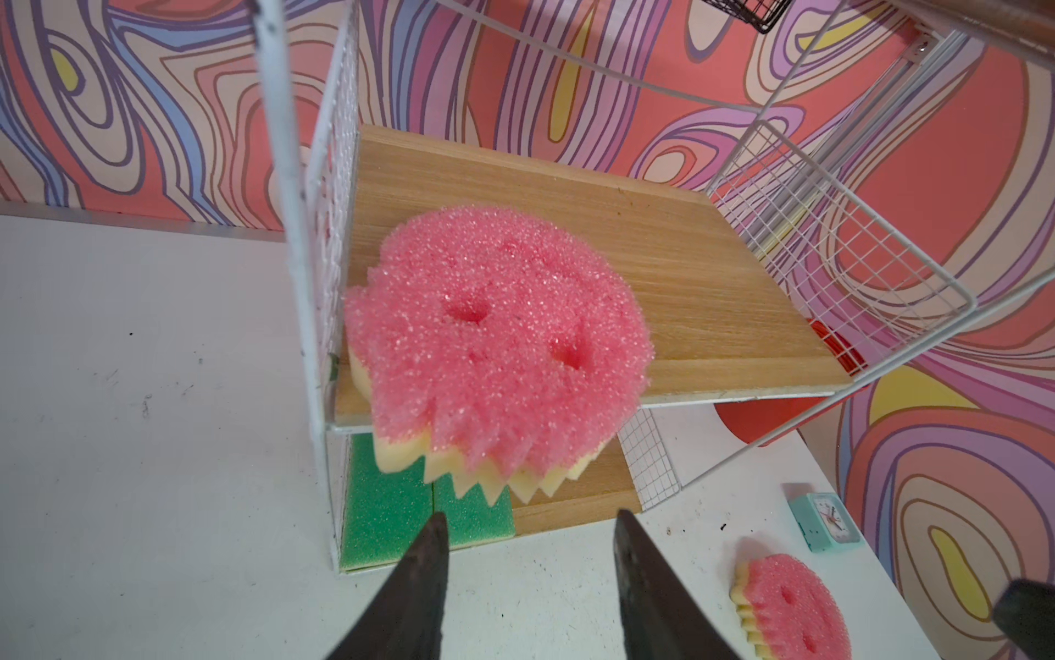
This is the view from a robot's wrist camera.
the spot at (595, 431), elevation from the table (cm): 28.2
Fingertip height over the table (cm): 27.1
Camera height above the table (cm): 37.1
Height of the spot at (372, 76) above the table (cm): 18.3
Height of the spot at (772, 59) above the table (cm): 33.0
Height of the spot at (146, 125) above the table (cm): 8.8
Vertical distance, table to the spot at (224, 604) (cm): 0.0
